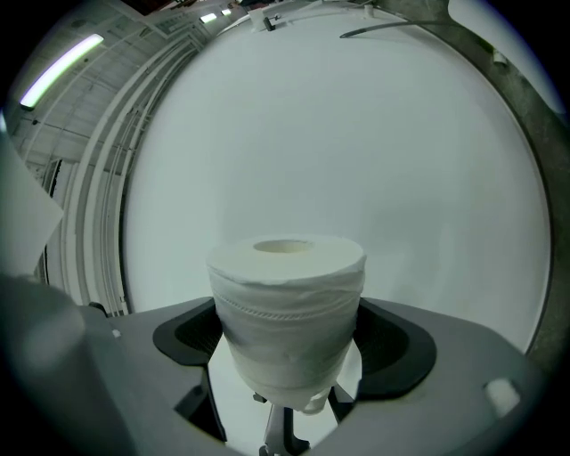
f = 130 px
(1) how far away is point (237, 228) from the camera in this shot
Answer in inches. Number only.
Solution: 9.1
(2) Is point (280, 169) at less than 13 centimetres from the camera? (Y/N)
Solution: N
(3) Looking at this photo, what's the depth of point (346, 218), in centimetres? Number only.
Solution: 18.5
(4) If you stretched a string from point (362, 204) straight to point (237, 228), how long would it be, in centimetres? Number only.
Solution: 20.7
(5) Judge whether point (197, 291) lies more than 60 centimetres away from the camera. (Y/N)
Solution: N
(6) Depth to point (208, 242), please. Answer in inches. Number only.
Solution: 9.9
